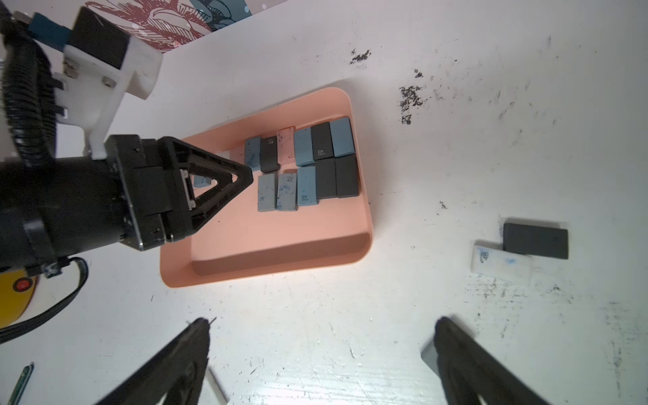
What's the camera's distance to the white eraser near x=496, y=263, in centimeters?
The depth is 21.0 cm.
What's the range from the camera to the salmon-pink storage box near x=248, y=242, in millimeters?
Close to 301 mm.
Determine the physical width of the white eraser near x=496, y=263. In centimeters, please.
That'd be about 2.4 cm.
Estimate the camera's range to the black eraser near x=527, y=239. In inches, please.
The depth is 8.2 in.
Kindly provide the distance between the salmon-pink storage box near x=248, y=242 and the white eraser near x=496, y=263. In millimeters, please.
roughly 274 mm
